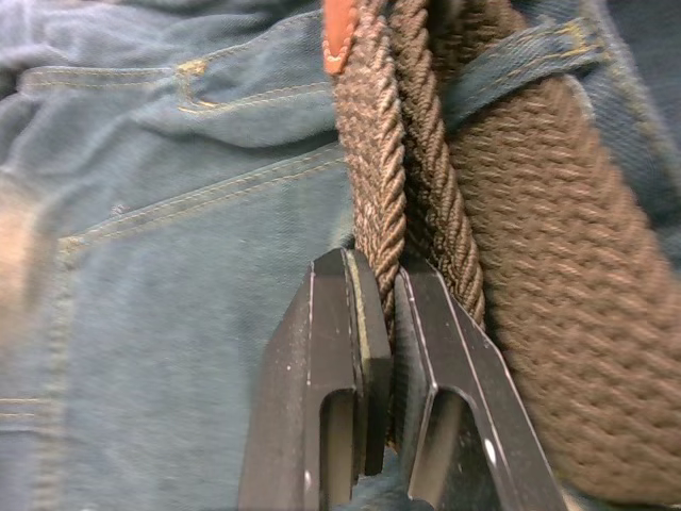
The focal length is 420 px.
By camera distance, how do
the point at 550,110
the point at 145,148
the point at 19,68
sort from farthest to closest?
the point at 19,68
the point at 145,148
the point at 550,110

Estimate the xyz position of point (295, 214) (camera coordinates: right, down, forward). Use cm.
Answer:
(-1.7, -1.6, 16.9)

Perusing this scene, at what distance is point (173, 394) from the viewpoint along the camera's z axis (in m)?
0.169

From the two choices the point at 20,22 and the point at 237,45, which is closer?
the point at 237,45

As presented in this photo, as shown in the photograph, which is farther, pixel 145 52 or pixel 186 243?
pixel 145 52

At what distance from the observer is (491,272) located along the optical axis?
9.8 centimetres

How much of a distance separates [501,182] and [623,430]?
0.057 meters

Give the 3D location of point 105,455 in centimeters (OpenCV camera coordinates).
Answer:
(-9.9, 8.6, 17.7)

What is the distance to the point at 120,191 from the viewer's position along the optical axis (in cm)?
21.3

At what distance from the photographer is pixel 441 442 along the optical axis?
6.3 cm

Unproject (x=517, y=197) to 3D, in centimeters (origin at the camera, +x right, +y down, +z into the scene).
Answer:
(4.2, -1.3, 9.8)

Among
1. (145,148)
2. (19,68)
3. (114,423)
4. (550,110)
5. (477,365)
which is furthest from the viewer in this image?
(19,68)

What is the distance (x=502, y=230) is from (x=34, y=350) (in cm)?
23.0

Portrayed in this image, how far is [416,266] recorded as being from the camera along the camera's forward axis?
7.7 centimetres

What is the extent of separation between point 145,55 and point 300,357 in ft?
0.762

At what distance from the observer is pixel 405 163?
8.6cm

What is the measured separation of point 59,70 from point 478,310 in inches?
11.07

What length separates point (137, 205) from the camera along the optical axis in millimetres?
206

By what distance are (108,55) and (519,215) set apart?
0.249 m

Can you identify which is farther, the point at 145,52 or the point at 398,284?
the point at 145,52

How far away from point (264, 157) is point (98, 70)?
0.134 metres

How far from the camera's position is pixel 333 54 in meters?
0.100

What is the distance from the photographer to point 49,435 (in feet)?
0.633
